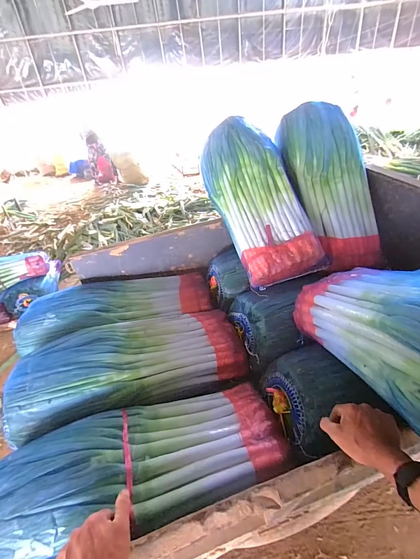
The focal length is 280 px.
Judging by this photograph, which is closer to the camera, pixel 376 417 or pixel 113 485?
pixel 376 417

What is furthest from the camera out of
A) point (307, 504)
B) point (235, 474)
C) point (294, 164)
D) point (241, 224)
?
point (294, 164)

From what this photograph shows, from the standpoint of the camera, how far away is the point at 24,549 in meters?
0.503

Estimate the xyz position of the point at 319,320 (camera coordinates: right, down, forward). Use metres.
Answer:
(0.262, 0.097, 0.676)

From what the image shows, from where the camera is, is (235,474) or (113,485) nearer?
(113,485)

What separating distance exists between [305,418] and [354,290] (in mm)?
306

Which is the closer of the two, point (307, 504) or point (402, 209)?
point (307, 504)

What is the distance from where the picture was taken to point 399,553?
41.17 inches

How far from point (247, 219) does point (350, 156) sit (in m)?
0.460

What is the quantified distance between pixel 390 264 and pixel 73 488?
4.088 feet

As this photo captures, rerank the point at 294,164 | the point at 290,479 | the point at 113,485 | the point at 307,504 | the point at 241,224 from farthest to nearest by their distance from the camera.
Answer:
the point at 294,164 → the point at 241,224 → the point at 307,504 → the point at 113,485 → the point at 290,479

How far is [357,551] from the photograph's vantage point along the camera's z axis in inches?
41.83

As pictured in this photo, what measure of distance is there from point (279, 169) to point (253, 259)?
1.092ft

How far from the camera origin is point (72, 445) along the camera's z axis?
2.042 ft

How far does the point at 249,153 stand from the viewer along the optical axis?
97.7 centimetres

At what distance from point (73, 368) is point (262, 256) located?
2.047ft

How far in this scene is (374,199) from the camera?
43.13 inches

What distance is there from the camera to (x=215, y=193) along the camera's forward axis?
100.7 centimetres

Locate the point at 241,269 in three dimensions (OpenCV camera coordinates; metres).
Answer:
(0.118, -0.038, 1.049)

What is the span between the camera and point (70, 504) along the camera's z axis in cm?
52.9

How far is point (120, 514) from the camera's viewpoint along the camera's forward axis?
0.425 meters

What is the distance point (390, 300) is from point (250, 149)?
0.710 metres

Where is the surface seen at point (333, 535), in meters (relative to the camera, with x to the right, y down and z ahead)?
(0.478, 0.991, 1.090)
